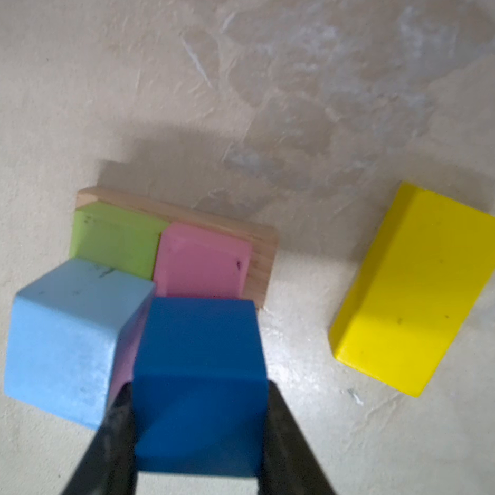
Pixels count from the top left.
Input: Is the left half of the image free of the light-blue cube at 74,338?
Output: no
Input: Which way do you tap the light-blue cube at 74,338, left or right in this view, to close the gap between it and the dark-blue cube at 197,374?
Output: right
